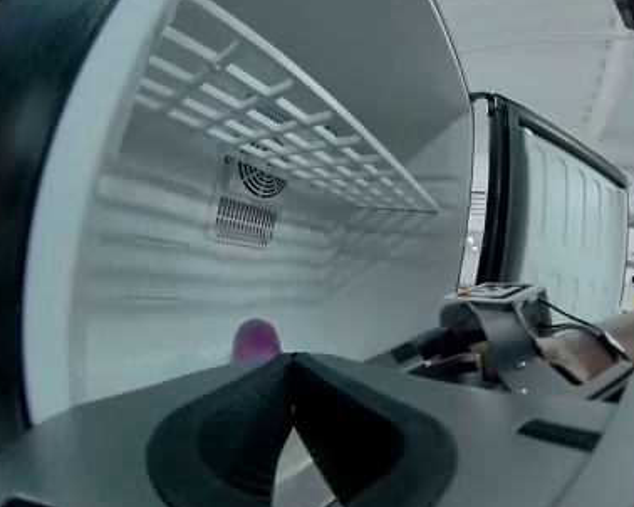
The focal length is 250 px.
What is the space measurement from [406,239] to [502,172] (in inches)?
6.34

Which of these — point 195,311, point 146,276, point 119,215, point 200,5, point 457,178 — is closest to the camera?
point 200,5

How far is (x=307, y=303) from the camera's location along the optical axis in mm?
422

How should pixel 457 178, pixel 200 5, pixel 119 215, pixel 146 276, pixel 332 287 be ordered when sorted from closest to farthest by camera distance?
pixel 200 5
pixel 119 215
pixel 146 276
pixel 457 178
pixel 332 287

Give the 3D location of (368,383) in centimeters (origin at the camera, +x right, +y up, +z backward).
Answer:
(1.8, -4.5, -8.4)

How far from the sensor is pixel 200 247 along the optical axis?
262 millimetres

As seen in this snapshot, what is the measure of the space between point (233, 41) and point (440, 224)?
1.089 ft

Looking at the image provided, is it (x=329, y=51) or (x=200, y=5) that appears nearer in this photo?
(x=200, y=5)

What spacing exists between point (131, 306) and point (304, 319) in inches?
10.66

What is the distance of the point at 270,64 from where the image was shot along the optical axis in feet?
0.329

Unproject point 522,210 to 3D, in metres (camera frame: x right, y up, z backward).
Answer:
(0.277, 0.052, -0.294)

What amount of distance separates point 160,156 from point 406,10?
0.279 m

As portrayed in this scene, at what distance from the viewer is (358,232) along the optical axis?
0.412m

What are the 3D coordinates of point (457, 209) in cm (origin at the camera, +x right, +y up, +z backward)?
(19.3, 5.8, -32.7)

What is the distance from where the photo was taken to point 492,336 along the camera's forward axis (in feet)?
0.466

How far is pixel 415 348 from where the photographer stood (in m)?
0.174

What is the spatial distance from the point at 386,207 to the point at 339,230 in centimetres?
9.4

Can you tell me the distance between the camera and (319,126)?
0.550 ft

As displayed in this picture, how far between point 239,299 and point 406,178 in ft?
0.796

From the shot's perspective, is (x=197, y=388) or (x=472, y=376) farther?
(x=472, y=376)

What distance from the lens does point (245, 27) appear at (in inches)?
3.17

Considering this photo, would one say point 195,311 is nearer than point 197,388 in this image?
No

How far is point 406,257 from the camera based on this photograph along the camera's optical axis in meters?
0.364
